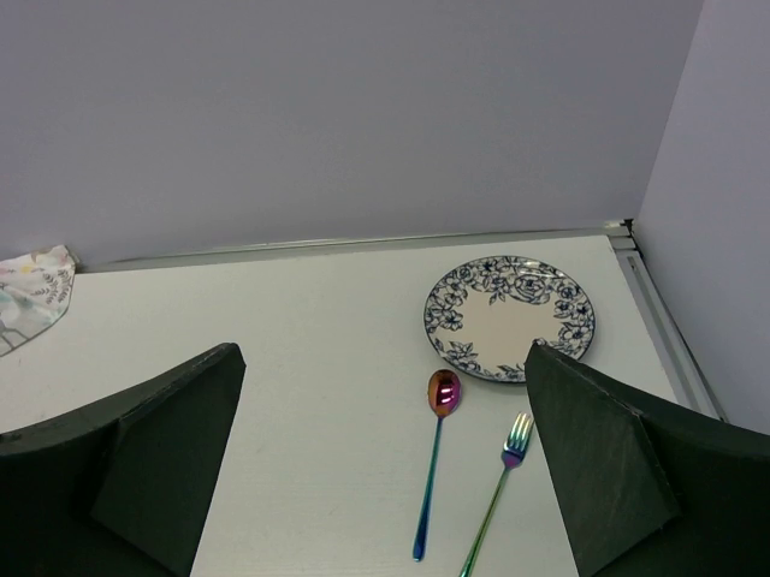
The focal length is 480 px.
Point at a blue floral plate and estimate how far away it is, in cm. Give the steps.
Location: (496, 305)
Opposite edges: (435, 348), (579, 286)
Size in the image = √((579 - 435)² + (348 - 286)²) = 157 px
True size ≈ 21.5 cm
Distance = focal length × true size / size in the image = 480 × 21.5 / 157 = 65.7 cm
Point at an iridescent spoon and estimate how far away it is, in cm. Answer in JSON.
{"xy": [445, 384], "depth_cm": 55.6}
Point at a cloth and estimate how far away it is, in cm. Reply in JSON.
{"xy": [36, 279], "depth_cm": 82.4}
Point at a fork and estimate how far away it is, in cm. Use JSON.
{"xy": [514, 447], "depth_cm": 51.1}
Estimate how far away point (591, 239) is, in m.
0.719
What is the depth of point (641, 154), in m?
0.668
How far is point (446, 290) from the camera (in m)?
0.667
